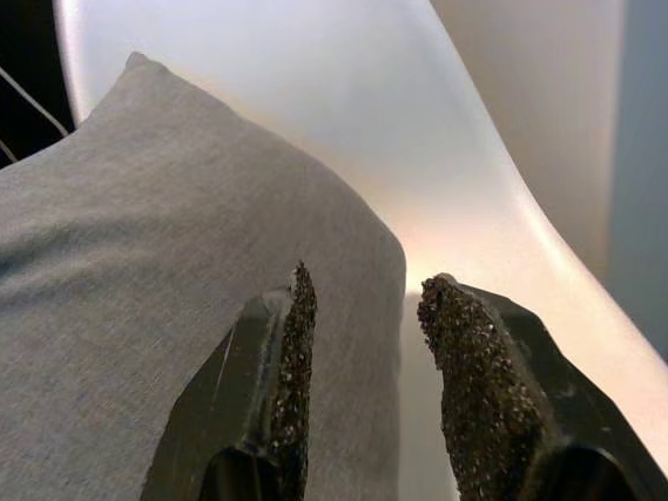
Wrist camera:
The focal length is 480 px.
distance camera the pillow at pixel (x=123, y=272)
In centimeters, please. Use a full sentence. In this image, the depth of the pillow at pixel (x=123, y=272) is roughly 18.1 centimetres.
Hey, which is nearer the camera, the point at (x=571, y=378) or the point at (x=292, y=212)? Use a full sentence. Between the point at (x=571, y=378) and the point at (x=292, y=212), the one closer to the camera is the point at (x=571, y=378).
how far away is the point at (x=382, y=83) from the camera in this shot
In centimeters, please. Use a full sentence. The point at (x=382, y=83) sits 43.9 centimetres from the camera.
The point at (x=393, y=120) — depth (centimeters)? Use a full sentence. The distance from the camera to the point at (x=393, y=120) is 44.9 centimetres.
What is the distance between the camera and the point at (x=115, y=133) (centimeters)? Use a full sentence. The distance between the lens and the point at (x=115, y=133) is 26.4 centimetres.
